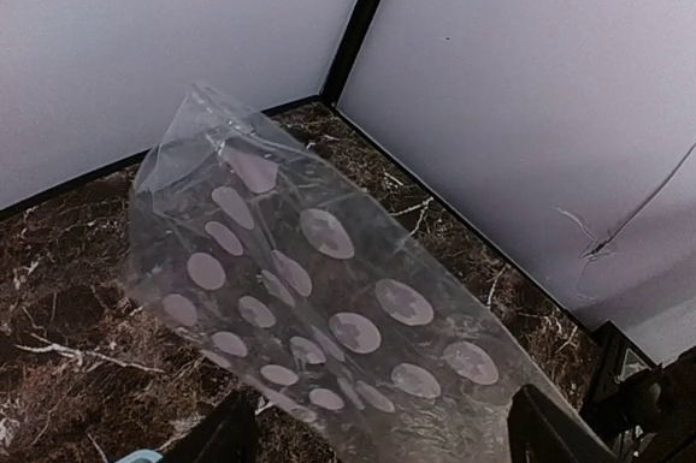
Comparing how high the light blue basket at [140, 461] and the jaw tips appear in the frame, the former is lower.
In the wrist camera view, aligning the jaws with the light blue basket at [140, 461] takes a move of 18.1 centimeters left and 19.3 centimeters down.
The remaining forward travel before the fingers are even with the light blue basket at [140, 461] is 6.5 centimeters.
